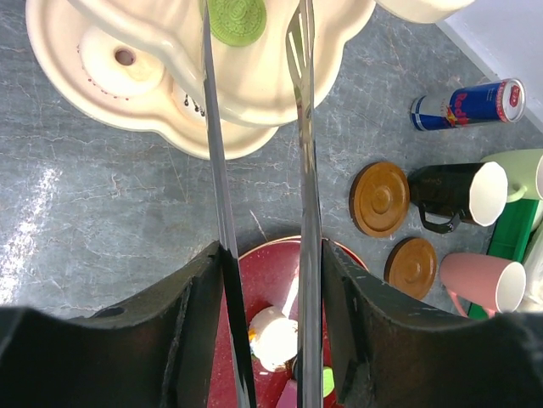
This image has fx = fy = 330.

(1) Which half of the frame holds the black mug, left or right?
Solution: Right
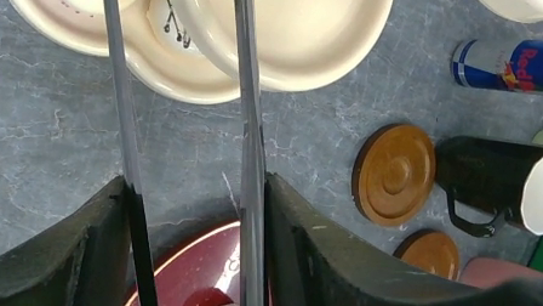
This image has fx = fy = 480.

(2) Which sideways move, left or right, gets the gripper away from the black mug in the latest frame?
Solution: Left
